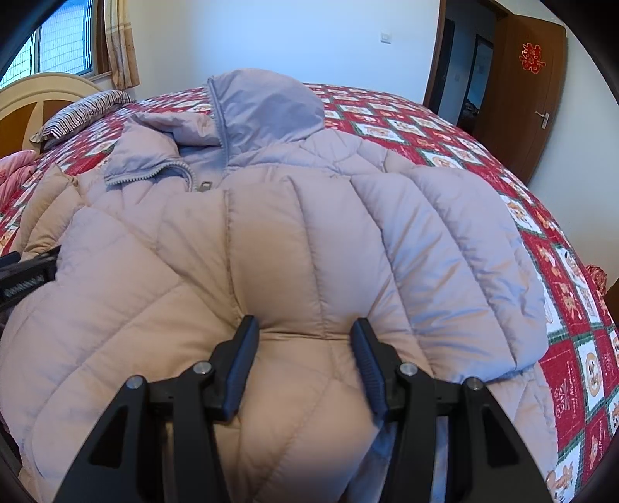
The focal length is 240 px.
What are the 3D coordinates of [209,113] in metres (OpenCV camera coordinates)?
(-0.209, -0.341, 0.427)

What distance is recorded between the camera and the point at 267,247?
122mm

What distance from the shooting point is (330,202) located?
140 millimetres

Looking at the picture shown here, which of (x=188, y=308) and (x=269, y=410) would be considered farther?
(x=188, y=308)

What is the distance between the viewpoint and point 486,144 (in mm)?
1655

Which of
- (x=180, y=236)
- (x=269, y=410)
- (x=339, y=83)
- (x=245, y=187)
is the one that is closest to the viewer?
(x=269, y=410)

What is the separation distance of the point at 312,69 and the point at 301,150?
191.0 cm

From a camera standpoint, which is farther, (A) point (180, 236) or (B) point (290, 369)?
(A) point (180, 236)

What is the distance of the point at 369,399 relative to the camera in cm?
7.5

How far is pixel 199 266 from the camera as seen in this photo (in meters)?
0.116

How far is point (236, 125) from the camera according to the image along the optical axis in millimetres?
187

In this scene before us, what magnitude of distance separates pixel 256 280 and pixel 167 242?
0.058m

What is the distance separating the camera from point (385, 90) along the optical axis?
153.0 centimetres

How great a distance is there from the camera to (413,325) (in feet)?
0.319

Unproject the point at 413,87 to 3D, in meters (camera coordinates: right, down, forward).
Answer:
(0.973, -1.543, 1.470)

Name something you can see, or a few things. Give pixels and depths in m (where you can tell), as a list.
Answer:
- brown door (534, 96)
- jacket (290, 251): 0.120 m

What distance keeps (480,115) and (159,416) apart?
300.6 cm

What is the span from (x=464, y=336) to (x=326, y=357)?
2.53 inches
